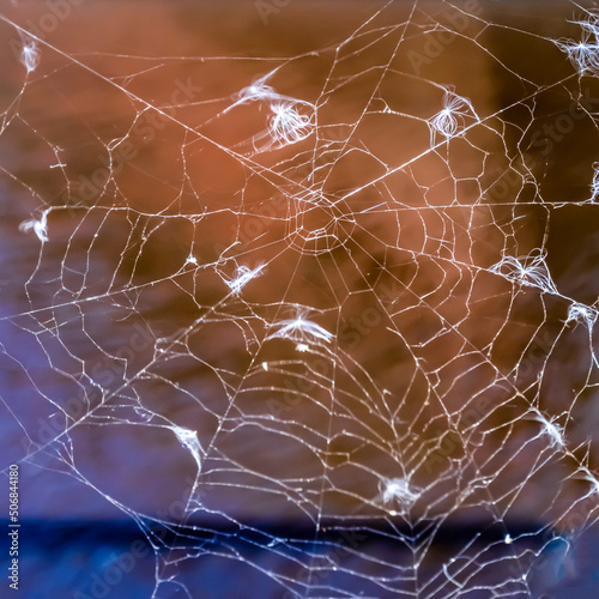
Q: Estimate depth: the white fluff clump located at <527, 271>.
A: About 212 millimetres from the camera.
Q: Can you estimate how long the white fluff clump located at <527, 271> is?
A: I'd say 17 millimetres.
